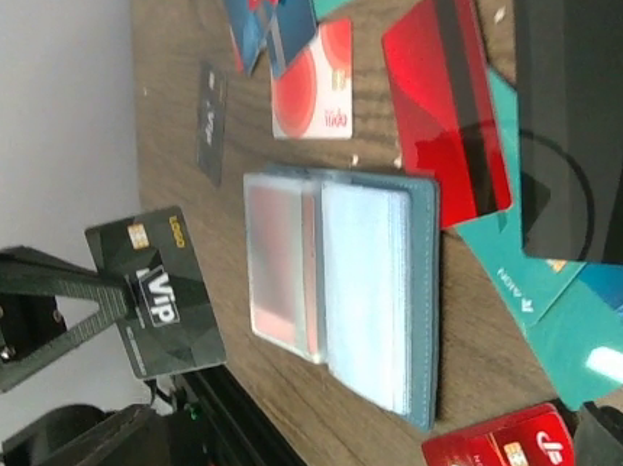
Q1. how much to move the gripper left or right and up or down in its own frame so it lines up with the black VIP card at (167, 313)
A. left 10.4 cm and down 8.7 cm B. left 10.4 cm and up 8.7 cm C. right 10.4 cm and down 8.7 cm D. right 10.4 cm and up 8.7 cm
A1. A. left 10.4 cm and down 8.7 cm

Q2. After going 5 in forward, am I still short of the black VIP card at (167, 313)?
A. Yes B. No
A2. A. Yes

